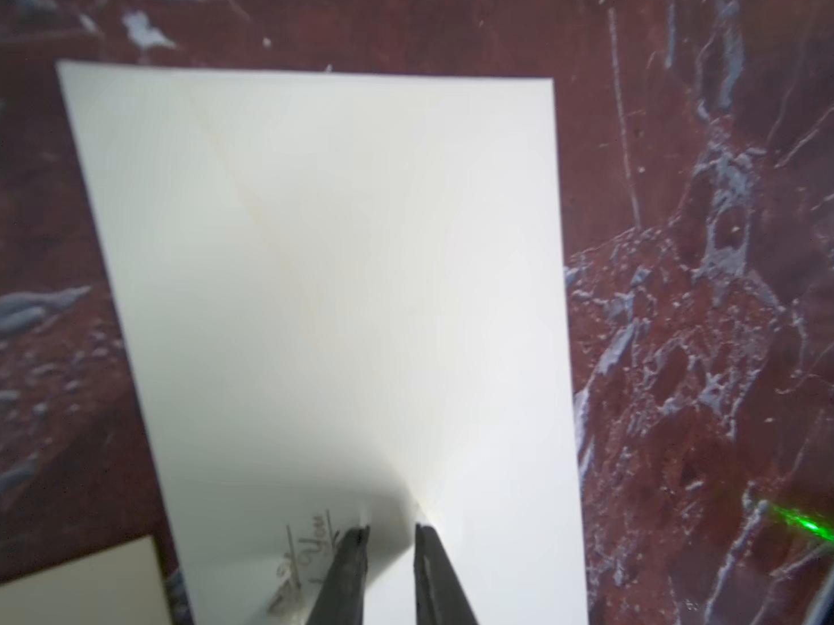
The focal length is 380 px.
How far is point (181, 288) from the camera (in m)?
0.078
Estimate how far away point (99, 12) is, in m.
0.070
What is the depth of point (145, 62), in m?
0.073
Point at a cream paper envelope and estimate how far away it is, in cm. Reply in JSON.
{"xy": [327, 219], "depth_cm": 8.7}
